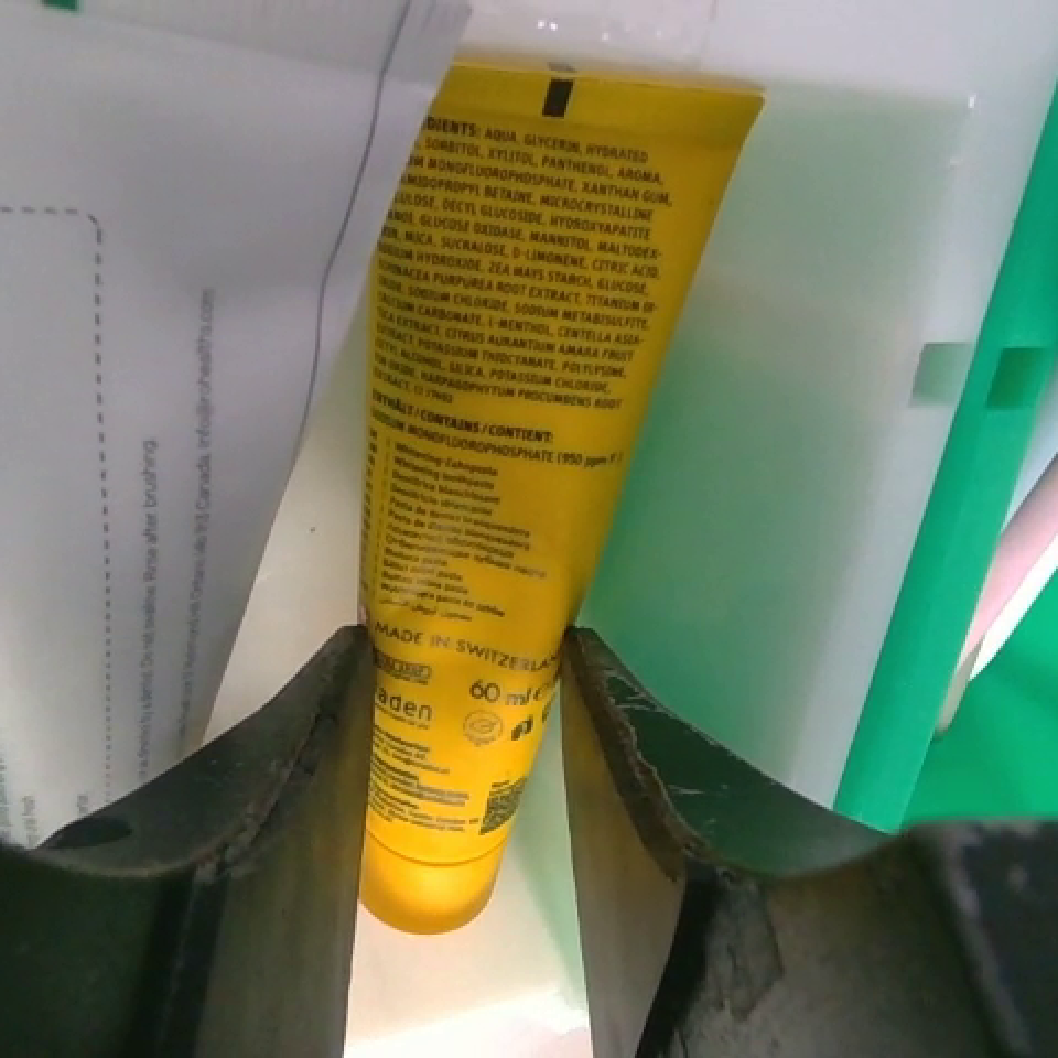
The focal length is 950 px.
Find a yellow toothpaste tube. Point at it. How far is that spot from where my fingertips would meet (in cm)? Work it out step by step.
Where the fingertips would meet: pixel (466, 645), depth ≈ 14.9 cm
Yellow toothpaste tube: pixel (571, 164), depth ≈ 8.9 cm
Forward = object depth − fingertip depth = 8.9 − 14.9 = -6.0 cm
Right of the fingertips ≈ 1.1 cm
Down from the fingertips ≈ -5.2 cm
Distance = √(forward² + right² + down²) = √((-6.0)² + 1.1² + (-5.2)²) = 8.0 cm
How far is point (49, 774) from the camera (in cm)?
9.2
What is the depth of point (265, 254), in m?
0.07
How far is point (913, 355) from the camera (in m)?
0.09
